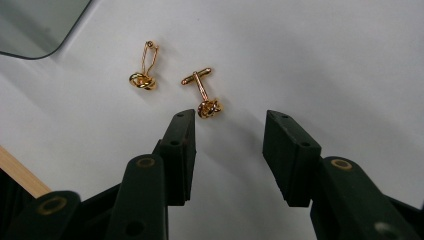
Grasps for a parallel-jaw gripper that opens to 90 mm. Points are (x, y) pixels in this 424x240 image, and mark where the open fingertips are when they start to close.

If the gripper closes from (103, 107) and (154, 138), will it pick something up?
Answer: No

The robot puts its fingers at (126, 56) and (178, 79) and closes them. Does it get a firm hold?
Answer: Yes

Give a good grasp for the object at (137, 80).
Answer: [[125, 55], [179, 81]]

